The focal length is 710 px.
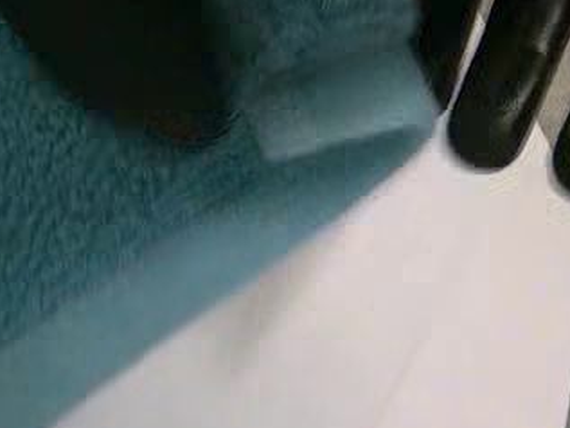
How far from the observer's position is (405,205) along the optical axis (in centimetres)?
31.8

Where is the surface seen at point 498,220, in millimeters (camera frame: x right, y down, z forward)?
(126, 4, 406)

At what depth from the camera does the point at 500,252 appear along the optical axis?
391 mm

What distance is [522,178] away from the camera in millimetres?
471

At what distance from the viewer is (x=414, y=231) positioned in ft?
1.04

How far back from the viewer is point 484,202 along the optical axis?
1.309ft

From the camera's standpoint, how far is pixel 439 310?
12.15 inches

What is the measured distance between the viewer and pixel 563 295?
455 millimetres

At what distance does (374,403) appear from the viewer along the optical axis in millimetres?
251

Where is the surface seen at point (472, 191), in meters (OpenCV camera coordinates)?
(0.105, -0.013, 0.390)

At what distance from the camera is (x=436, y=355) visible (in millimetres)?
294

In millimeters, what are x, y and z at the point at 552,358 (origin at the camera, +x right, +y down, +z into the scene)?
(157, 85, 403)
